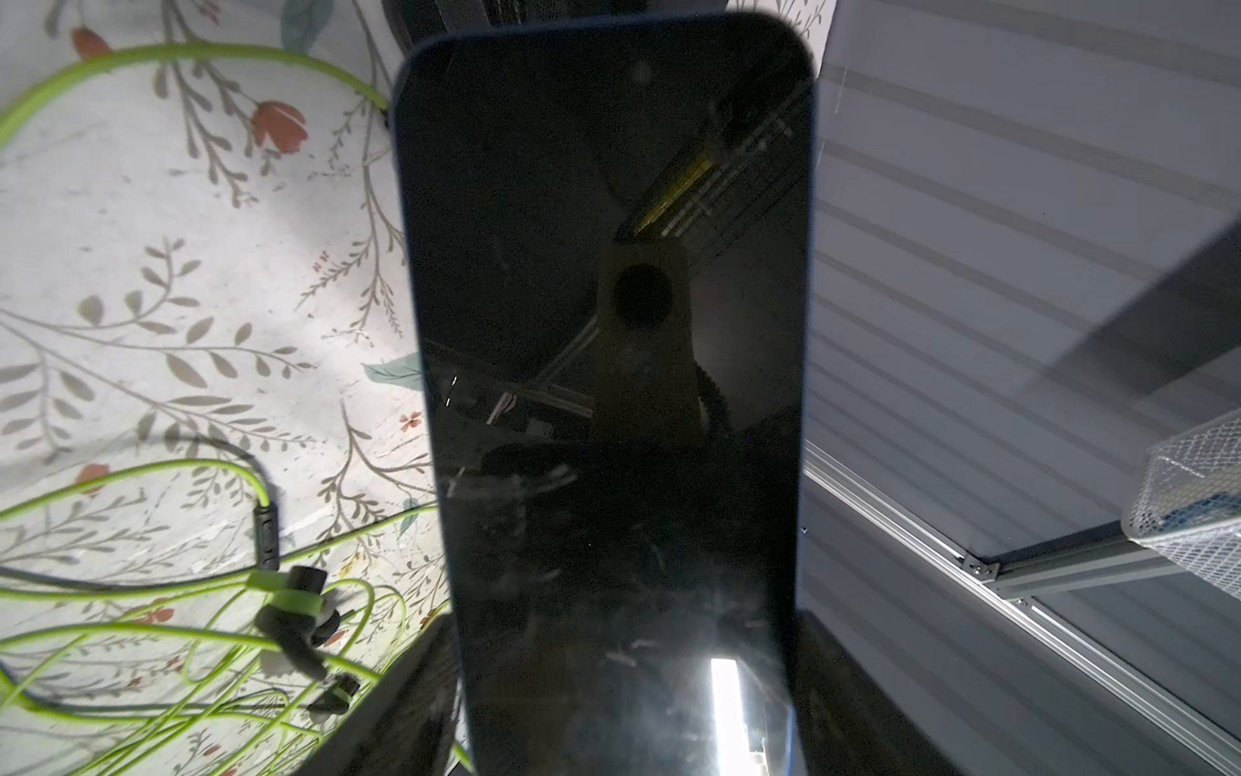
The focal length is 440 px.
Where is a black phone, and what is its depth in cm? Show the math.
Pixel: (592, 575)
Endpoints: (427, 394), (801, 394)
Apparent size = 801 - 427 = 374 px
True size: about 6.3 cm
Distance = focal length * true size / apparent size = 440 * 6.3 / 374 = 7.4 cm
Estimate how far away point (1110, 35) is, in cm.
25.6
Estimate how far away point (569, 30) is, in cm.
6.3
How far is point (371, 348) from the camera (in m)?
0.163
